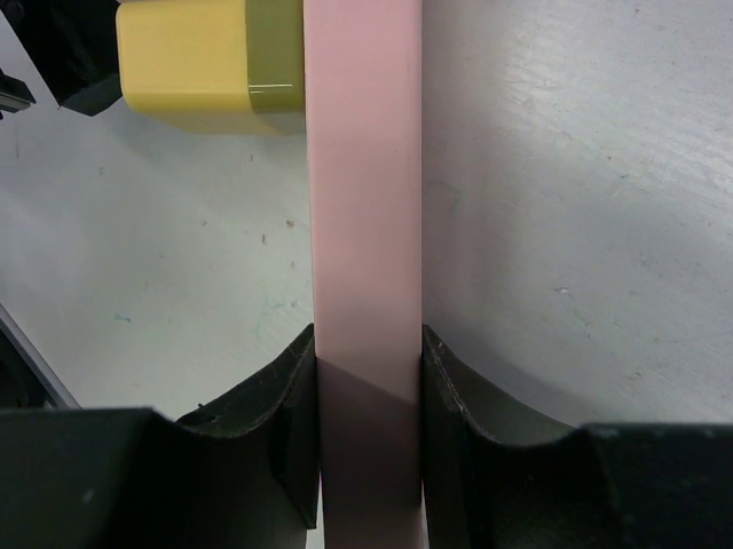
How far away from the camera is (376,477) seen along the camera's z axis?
0.388 feet

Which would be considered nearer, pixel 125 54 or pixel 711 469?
pixel 711 469

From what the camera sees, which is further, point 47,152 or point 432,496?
point 47,152

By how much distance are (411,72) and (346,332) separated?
0.061 metres

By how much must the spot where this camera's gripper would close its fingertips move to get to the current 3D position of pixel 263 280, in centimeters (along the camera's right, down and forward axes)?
(-4.5, -1.8, 3.7)

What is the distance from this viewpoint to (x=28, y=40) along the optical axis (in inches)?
6.35

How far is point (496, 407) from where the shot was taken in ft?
0.260

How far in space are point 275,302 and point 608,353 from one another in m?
0.122

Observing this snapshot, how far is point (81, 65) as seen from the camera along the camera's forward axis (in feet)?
0.528

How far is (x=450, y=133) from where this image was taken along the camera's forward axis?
138 millimetres

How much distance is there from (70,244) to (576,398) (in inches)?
11.02

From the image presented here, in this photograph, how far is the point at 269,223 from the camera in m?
0.181

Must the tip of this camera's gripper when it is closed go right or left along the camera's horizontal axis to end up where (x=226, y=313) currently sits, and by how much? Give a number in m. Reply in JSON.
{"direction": "left", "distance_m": 0.065}

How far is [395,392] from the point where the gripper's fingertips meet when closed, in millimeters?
38

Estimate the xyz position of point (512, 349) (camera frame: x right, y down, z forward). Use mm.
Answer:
(41, 21, 136)

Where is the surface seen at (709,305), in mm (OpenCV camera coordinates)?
(82, 6, 110)

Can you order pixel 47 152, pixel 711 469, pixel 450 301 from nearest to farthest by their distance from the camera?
1. pixel 711 469
2. pixel 450 301
3. pixel 47 152

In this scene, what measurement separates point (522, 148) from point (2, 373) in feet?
1.193

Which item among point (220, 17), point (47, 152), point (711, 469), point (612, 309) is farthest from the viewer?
point (47, 152)

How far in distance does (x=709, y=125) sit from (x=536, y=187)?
4.1cm

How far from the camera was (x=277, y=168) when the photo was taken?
175 millimetres

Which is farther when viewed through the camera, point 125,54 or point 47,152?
point 47,152

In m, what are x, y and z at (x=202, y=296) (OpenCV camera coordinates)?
(-0.080, 0.007, 0.208)

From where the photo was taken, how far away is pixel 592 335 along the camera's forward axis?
12.4 centimetres

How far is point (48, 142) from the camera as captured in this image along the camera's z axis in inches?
10.37

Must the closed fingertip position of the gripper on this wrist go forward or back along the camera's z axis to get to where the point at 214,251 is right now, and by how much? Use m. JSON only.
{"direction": "forward", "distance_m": 0.050}

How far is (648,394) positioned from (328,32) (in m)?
0.120
